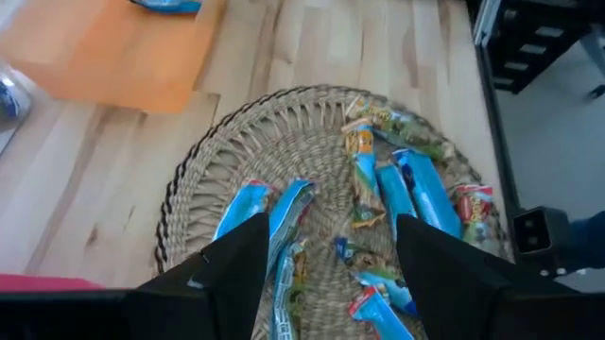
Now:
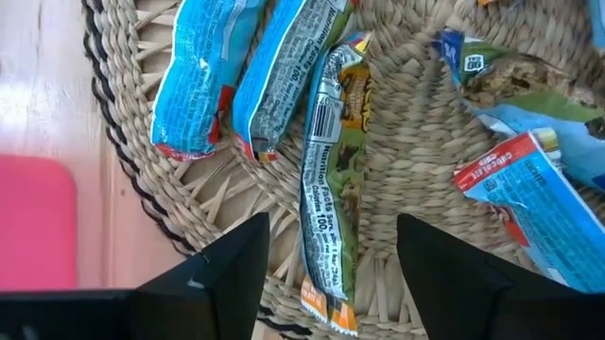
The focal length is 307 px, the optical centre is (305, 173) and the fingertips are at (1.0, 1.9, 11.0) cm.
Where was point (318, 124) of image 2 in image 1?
[282, 277]
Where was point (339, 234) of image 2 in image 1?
[291, 335]
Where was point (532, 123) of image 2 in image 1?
[376, 280]
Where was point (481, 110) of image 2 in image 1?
[355, 274]
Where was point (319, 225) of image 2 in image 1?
[281, 330]
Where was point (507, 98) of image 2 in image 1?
[364, 269]
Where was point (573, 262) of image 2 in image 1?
out of view
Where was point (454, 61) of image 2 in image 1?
[341, 252]
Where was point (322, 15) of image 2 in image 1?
[285, 229]
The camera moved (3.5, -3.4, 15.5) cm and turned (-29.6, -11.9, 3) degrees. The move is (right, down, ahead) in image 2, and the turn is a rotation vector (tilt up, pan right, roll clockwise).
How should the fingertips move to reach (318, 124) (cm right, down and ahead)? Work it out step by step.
Same point in image 1: (282, 277)
Lens distortion: small
With the camera's turn undone = (282, 277) rotated by (29.6, 11.9, -3) degrees = (348, 113)
Disparity in x = 348 - 318 = 30 px
Pixels from centre = 348 - 305 = 43 px
Depth = (focal length * move right - pixels from centre * move ahead) / disparity = (307 * 3.5 - 43 * 15.5) / 30 = (1074.5 - 666.5) / 30 = 408 / 30 = 13.6 cm
Right of the camera = (x - centre x) * depth / focal length = (318 - 305) * 13.6 / 307 = 0.6 cm
Down from the camera = (y - centre y) * depth / focal length = (124 - 173) * 13.6 / 307 = -2.2 cm
From the fingertips = (right, down, depth) - fingertips = (0.6, -2.2, 13.6) - (1.0, 1.9, 11.0) = (-0.4, -4.1, 2.6) cm
Would closing now pinch that exact spot? no
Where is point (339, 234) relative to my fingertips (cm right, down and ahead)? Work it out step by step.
Same point in image 1: (291, 335)
Lens distortion: small
With the camera's turn undone = (291, 335) rotated by (29.6, 11.9, -3) degrees = (358, 163)
Disparity in y = 163 - 234 = -71 px
Pixels from centre = 163 - 173 = -10 px
Depth = (focal length * move down - pixels from centre * move ahead) / disparity = (307 * (-3.4) - (-10) * 15.5) / (-71) = (-1043.8 - (-155)) / (-71) = -888.8 / (-71) = 12.5 cm
Right of the camera = (x - centre x) * depth / focal length = (339 - 305) * 12.5 / 307 = 1.4 cm
Down from the camera = (y - centre y) * depth / focal length = (234 - 173) * 12.5 / 307 = 2.5 cm
From the fingertips = (right, down, depth) - fingertips = (1.4, 2.5, 12.5) - (1.0, 1.9, 11.0) = (0.4, 0.6, 1.5) cm
Would closing now pinch that exact spot? maybe
